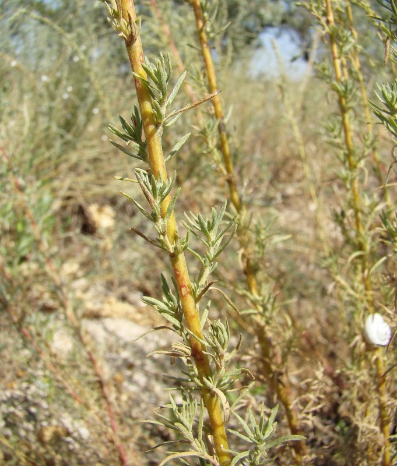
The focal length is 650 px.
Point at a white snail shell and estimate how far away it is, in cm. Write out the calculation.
Position in the image: (377, 330)
Edges: (370, 315), (383, 345)
Size in the image = sqrt((383 - 370)^2 + (345 - 315)^2) = 33 px
Physical size: about 1.3 cm
Distance from the camera = focal length * physical size / size in the image = 650 * 1.3 / 33 = 25.6 cm
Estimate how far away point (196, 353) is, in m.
0.21
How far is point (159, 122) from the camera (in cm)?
20.0
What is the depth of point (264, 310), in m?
0.28
